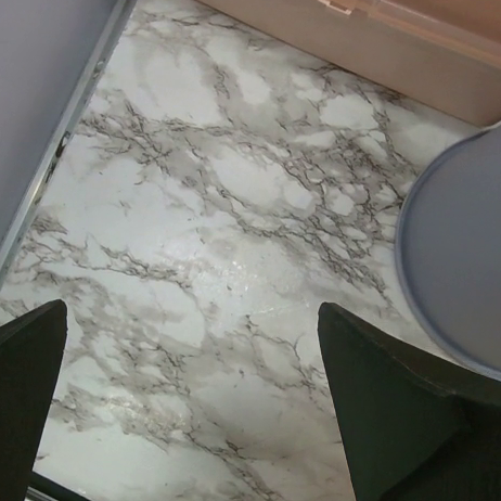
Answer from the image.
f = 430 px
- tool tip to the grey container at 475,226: 0.251 metres.
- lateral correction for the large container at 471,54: 0.212 metres right.
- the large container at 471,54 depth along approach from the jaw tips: 0.253 metres.
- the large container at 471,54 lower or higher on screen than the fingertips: Higher.
